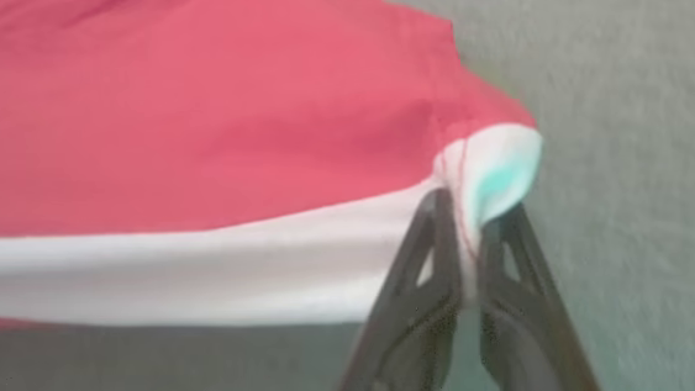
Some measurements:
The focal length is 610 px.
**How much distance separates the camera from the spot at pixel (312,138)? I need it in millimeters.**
Around 173 mm.

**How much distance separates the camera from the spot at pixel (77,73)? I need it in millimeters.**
Around 220 mm.

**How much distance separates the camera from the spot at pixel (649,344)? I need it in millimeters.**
Around 149 mm.

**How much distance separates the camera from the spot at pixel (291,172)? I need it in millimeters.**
Around 173 mm.

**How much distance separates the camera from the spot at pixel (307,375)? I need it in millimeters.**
Around 170 mm.

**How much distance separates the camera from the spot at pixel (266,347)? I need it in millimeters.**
Around 177 mm.

